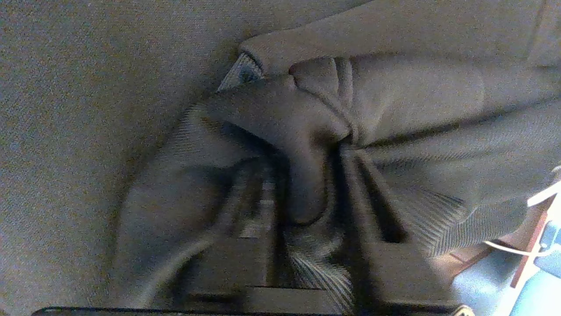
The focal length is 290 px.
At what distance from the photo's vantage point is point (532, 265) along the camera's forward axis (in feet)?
3.481

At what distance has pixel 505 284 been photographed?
109.3 cm

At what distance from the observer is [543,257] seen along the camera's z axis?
3.335ft

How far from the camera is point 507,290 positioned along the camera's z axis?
107.1 cm

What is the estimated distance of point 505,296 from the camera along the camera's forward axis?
1059mm
